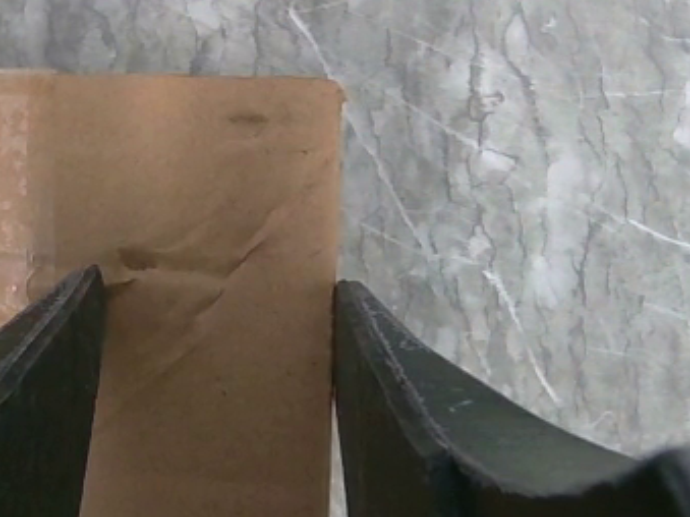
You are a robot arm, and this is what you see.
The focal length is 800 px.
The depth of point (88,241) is 14.5 cm.
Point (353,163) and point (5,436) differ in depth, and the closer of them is point (5,436).
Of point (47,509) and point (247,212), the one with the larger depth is point (247,212).
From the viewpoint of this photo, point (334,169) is 14.8 cm away.
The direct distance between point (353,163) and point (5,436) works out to 18.3 cm.
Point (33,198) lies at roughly 14.4 cm from the camera.
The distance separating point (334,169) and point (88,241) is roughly 4.8 cm.
